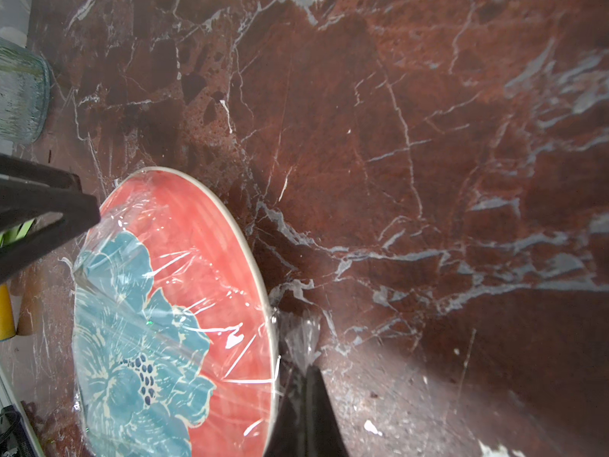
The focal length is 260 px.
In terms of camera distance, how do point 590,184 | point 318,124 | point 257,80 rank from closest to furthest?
point 590,184 → point 318,124 → point 257,80

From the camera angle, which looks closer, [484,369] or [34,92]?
[484,369]

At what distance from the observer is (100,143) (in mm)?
276

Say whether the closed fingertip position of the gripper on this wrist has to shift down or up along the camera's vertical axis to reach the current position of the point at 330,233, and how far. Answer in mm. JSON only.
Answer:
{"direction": "up", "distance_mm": 49}

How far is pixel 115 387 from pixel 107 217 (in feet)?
0.428

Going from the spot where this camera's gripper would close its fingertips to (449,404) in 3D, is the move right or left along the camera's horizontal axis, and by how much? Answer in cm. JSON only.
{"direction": "right", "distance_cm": 6.2}

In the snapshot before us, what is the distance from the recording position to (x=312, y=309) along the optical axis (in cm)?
14.3

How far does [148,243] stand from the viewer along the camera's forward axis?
19.4cm

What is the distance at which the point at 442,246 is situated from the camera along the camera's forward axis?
113 mm

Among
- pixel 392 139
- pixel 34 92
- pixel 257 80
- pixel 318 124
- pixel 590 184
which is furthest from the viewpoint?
pixel 34 92

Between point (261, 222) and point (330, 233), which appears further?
point (261, 222)

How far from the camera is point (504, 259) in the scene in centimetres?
10.2

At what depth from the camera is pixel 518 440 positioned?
0.098 m

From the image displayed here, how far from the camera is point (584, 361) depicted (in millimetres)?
90

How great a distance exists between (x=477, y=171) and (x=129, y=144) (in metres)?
0.283

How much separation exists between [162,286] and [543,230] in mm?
220

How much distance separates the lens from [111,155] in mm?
263

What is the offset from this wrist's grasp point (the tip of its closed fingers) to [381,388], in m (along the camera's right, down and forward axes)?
(0.037, 0.021, 0.028)

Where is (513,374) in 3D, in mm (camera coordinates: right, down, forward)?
(81, 53, 100)

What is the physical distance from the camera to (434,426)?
0.367 feet

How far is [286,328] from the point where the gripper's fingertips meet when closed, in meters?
0.054

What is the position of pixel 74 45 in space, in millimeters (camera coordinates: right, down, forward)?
(-290, -215, 322)

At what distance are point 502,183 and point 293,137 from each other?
106mm

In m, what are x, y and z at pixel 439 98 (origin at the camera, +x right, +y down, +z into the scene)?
(0.061, -0.054, 0.116)

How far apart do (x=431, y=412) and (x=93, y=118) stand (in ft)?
1.280

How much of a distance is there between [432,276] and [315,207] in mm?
67

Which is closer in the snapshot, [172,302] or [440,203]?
[440,203]
